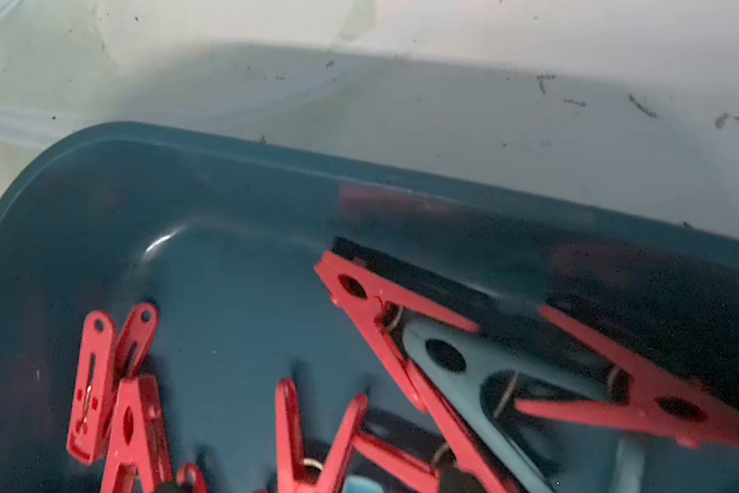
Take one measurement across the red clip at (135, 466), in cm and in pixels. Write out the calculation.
Actual span: about 2.4 cm
Edge pixels: (107, 462), (172, 473)
Span in pixels = sqrt((172 - 107)^2 + (473 - 462)^2) = 66 px
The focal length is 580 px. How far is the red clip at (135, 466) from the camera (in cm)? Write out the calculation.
Distance from the camera = focal length * actual span / span in pixels = 580 * 2.4 / 66 = 21.1 cm
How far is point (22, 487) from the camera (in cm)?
20.5
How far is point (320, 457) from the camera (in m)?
0.197
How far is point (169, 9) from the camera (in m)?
0.275
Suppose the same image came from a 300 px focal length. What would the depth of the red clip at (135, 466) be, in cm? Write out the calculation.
Distance from the camera = focal length * actual span / span in pixels = 300 * 2.4 / 66 = 10.9 cm
